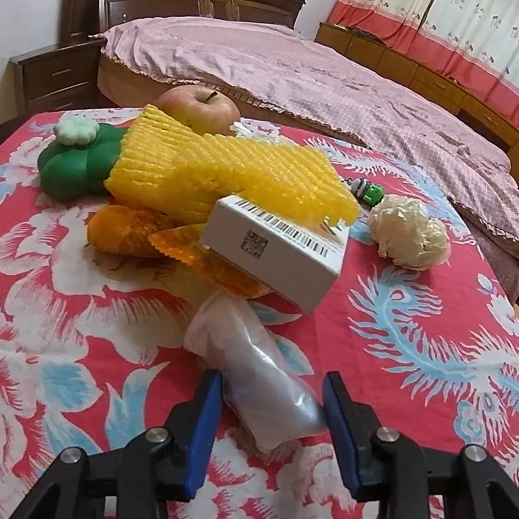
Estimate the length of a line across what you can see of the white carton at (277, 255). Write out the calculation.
True size ~ 4.9 cm
Edges: (201, 234), (339, 272)
Size in the image = sqrt((339 - 201)**2 + (272 - 234)**2) = 143 px
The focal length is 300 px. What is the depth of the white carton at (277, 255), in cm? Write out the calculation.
Depth = focal length * true size / size in the image = 300 * 4.9 / 143 = 10.3 cm
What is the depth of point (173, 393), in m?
0.125
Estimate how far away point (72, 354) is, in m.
0.119
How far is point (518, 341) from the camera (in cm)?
21.8
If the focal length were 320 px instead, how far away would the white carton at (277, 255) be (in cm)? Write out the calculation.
Depth = focal length * true size / size in the image = 320 * 4.9 / 143 = 11.0 cm
